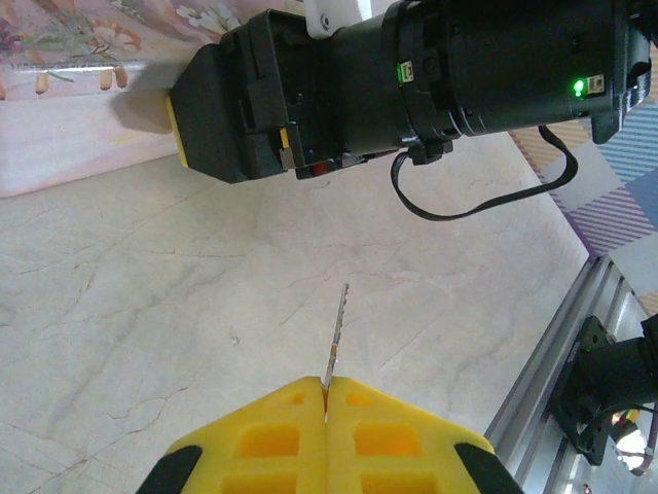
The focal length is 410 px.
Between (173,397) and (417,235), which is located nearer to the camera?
(173,397)

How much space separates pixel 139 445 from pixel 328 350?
122 millimetres

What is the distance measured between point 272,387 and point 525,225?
43.3 cm

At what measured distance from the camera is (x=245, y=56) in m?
0.161

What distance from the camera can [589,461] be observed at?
0.373m

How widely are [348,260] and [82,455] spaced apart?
0.662ft

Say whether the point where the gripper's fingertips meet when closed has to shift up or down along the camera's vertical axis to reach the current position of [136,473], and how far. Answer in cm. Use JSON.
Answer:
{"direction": "down", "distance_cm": 6.5}

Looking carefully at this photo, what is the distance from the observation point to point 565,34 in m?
0.122

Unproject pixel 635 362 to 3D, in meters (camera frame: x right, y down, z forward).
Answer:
(0.305, 0.112, 0.390)

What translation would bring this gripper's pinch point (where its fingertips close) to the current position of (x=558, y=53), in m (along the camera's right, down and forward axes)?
(0.073, -0.096, 0.032)

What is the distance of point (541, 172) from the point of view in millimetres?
700

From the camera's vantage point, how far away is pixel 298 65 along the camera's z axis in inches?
6.30

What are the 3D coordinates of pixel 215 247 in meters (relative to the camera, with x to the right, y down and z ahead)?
(-0.067, -0.001, 0.249)

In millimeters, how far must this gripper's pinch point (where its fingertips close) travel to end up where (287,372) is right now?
155

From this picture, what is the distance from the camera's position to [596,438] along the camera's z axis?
382 millimetres

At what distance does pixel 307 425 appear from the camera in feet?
0.229

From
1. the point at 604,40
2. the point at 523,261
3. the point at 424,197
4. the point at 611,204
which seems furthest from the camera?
the point at 611,204

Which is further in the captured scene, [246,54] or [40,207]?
[40,207]

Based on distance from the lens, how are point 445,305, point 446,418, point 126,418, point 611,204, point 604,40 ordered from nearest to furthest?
point 604,40 < point 126,418 < point 446,418 < point 445,305 < point 611,204

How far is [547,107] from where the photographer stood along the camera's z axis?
0.135 m

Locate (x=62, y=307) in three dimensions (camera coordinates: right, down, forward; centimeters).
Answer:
(-12.3, 2.8, 18.8)

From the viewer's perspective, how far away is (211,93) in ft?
0.570

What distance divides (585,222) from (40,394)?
30.23 inches

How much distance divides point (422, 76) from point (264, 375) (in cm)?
17.4

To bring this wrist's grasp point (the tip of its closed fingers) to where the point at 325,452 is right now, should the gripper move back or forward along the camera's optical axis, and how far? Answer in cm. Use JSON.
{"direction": "back", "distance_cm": 3.1}

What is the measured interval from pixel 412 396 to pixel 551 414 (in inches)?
7.28

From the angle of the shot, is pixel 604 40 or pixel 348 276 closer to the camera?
pixel 604 40
